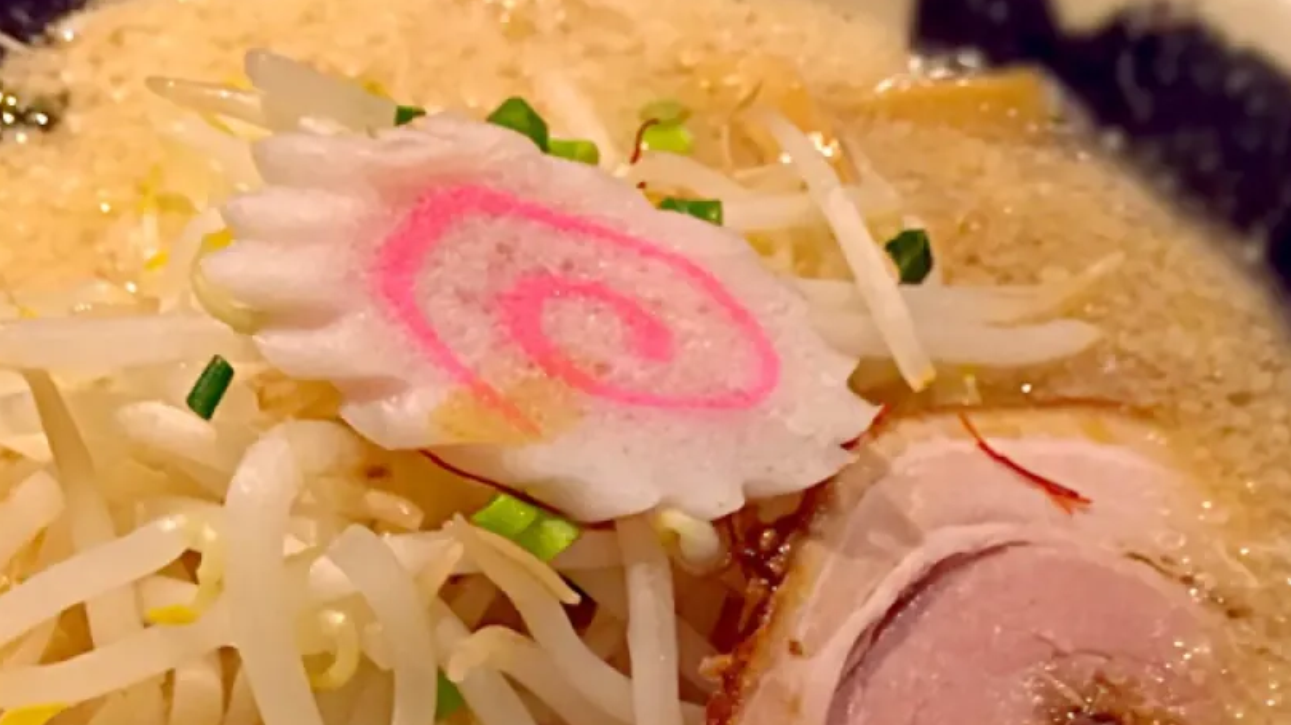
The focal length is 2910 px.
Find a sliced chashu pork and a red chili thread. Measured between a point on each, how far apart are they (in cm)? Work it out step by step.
Sliced chashu pork: pixel (943, 722), depth ≈ 26.7 cm
Red chili thread: pixel (1026, 473), depth ≈ 27.9 cm
Offset in the image plane ≈ 2.6 cm
Depth offset = 27.9 - 26.7 = 1.2 cm
Total distance = sqrt(offset in the image plane^2 + depth offset^2) = sqrt(2.6^2 + 1.2^2) = 2.9 cm
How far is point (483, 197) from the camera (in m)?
0.271
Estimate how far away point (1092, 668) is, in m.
0.274
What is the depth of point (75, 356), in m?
0.267
